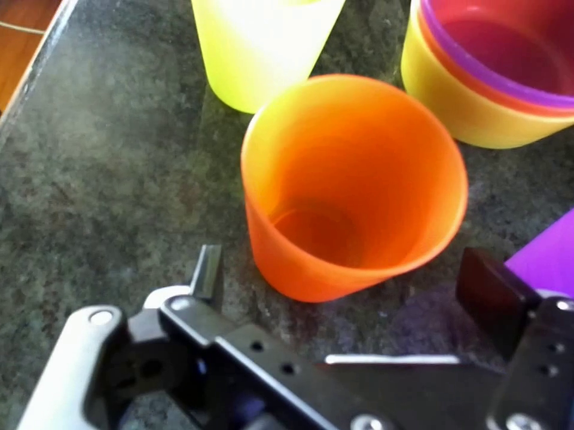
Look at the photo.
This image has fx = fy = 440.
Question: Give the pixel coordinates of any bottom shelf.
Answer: This photo doesn't show any bottom shelf.

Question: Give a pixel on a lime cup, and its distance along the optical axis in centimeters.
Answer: (260,53), 19.7 centimeters

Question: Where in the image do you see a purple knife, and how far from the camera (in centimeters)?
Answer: This photo doesn't show any purple knife.

